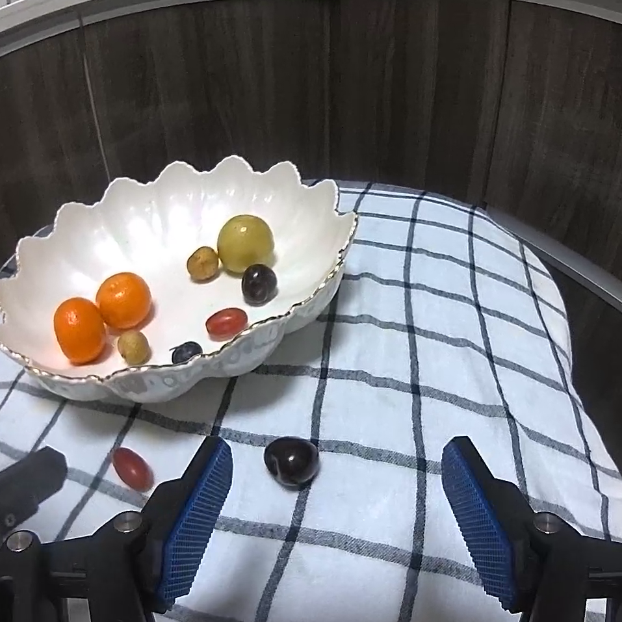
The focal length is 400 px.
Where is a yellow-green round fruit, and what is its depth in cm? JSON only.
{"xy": [246, 236], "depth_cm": 29.6}
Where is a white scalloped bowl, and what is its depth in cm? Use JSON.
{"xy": [144, 231], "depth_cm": 35.1}
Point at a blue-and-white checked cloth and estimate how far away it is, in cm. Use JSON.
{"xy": [336, 606], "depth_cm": 15.0}
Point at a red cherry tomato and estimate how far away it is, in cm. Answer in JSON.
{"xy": [224, 324], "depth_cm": 26.0}
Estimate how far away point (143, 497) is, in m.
0.19
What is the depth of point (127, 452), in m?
0.19
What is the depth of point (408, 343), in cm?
26.9
